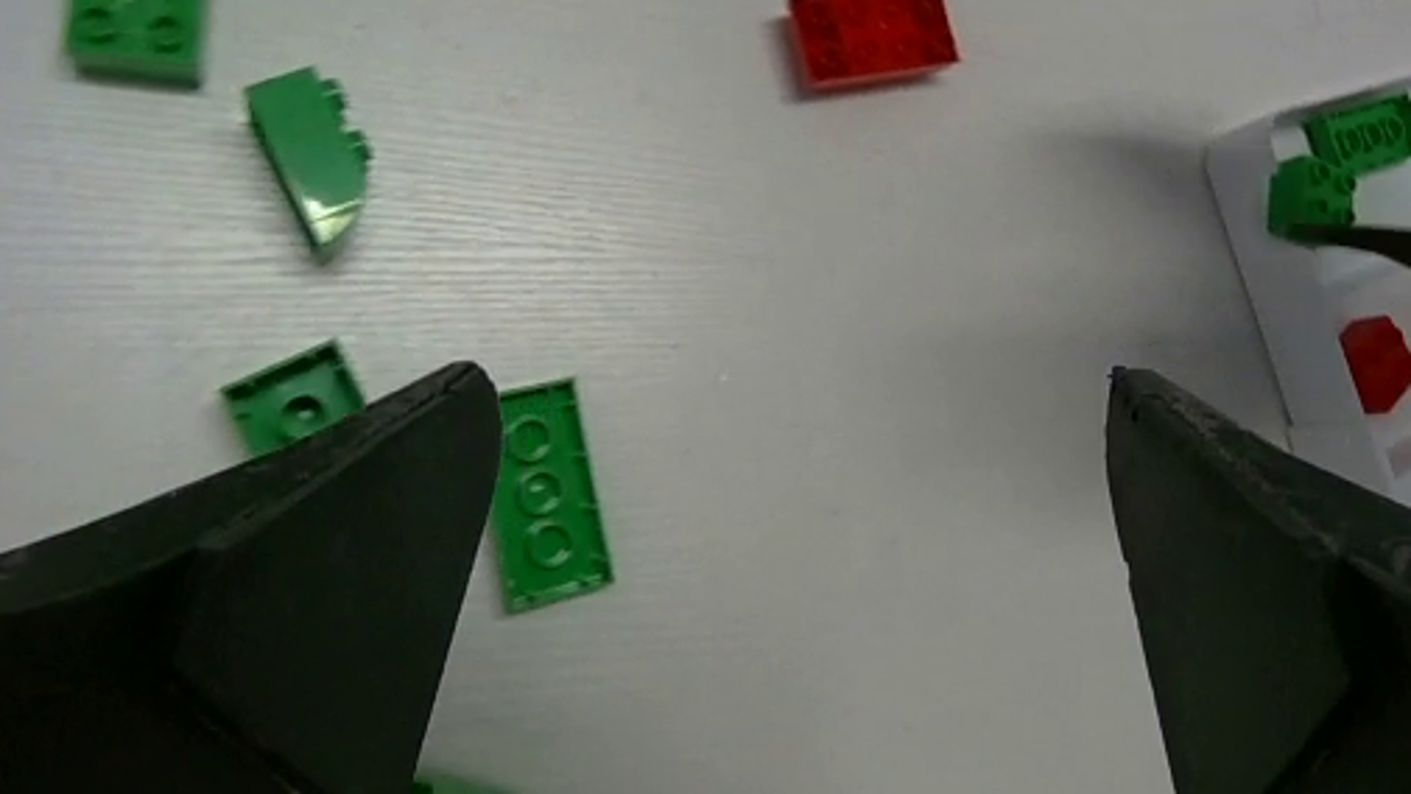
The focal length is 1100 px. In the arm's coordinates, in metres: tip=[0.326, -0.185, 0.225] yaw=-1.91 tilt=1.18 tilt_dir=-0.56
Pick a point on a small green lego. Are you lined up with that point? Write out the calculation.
Small green lego: pixel (283, 403)
Spot straight below the gripper: (496, 470)
Error right in the picture ~ -0.061 m
Error up in the picture ~ 0.014 m
Picture right, in the arm's axes = (cos(yaw), sin(yaw)) = (cos(-1.91), sin(-1.91)) = (-0.333, -0.943)
Picture up, in the arm's axes = (-sin(yaw), cos(yaw)) = (0.943, -0.333)
Move = error right * picture right + error up * picture up = -0.061 * (-0.333, -0.943) + 0.014 * (0.943, -0.333) = (0.034, 0.053) m
Goal = tip + move = (0.326, -0.185) + (0.034, 0.053) = (0.360, -0.132) m
Distance to move = sqrt(0.034**2 + 0.053**2) = 0.063 m
Lined up (within 0.02 m)? 0.063 >= 0.02, so no
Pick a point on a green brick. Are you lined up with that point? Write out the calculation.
Green brick: pixel (1309, 188)
Spot straight below the gripper: (496, 470)
Error right in the picture ~ 0.325 m
Error up in the picture ~ 0.127 m
Picture right, in the arm's axes = (cos(yaw), sin(yaw)) = (cos(-1.91), sin(-1.91)) = (-0.333, -0.943)
Picture up, in the arm's axes = (-sin(yaw), cos(yaw)) = (0.943, -0.333)
Move = error right * picture right + error up * picture up = 0.325 * (-0.333, -0.943) + 0.127 * (0.943, -0.333) = (0.012, -0.349) m
Goal = tip + move = (0.326, -0.185) + (0.012, -0.349) = (0.338, -0.534) m
Distance to move = sqrt(0.012**2 + (-0.349)**2) = 0.349 m
Lined up (within 0.02 m)? 0.349 >= 0.02, so no
